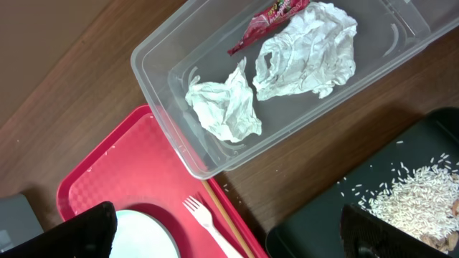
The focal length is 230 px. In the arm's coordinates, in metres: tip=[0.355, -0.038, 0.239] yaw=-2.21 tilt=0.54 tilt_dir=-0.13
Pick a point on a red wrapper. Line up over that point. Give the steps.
Red wrapper: at (265, 26)
Where the gripper would land: (277, 159)
Gap right in the image: about -0.013 m
Gap up in the image: about 0.183 m
Image right, in the arm's axes = (cos(yaw), sin(yaw)) = (cos(-2.21), sin(-2.21)) = (-0.597, -0.803)
Image up, in the arm's axes = (-sin(yaw), cos(yaw)) = (0.803, -0.597)
Move = gap right * image right + gap up * image up = -0.013 * (-0.597, -0.803) + 0.183 * (0.803, -0.597) = (0.155, -0.099) m
Target = tip + move = (0.355, -0.038) + (0.155, -0.099) = (0.510, -0.137) m
Length of the move = sqrt(0.155^2 + (-0.099)^2) = 0.184 m
Lined up to begin with (within 0.02 m)? 0.184 >= 0.02, so no
